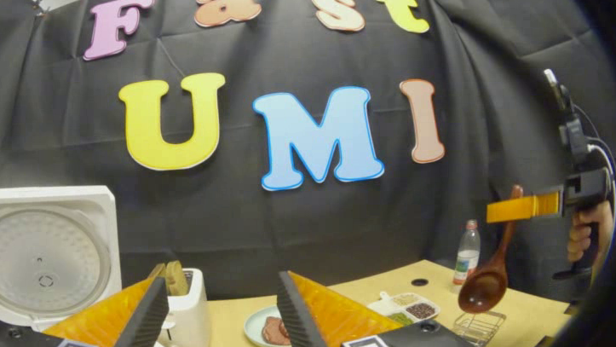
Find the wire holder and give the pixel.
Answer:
[478,326]

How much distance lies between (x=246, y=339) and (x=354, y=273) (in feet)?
1.443

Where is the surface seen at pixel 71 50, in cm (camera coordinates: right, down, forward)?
(-85.9, -55.3, 64.0)

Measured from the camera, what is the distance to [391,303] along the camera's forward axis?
0.632 m

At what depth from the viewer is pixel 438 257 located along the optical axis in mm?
920

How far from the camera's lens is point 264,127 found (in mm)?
791

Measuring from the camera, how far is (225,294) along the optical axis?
0.767 m

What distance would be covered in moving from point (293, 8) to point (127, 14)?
0.657 metres

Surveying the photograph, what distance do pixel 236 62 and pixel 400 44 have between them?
0.621 meters

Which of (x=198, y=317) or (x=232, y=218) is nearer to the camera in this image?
(x=198, y=317)

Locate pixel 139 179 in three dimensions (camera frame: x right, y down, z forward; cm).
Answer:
(-49.8, 2.5, 69.8)

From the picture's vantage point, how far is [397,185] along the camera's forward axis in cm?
87.3

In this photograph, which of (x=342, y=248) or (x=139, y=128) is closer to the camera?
(x=139, y=128)

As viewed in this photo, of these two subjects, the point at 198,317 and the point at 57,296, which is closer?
the point at 57,296

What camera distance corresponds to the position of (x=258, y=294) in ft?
2.597

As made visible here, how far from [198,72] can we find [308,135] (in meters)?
0.426

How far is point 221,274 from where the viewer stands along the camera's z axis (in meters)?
0.761

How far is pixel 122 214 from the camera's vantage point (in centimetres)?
67.9
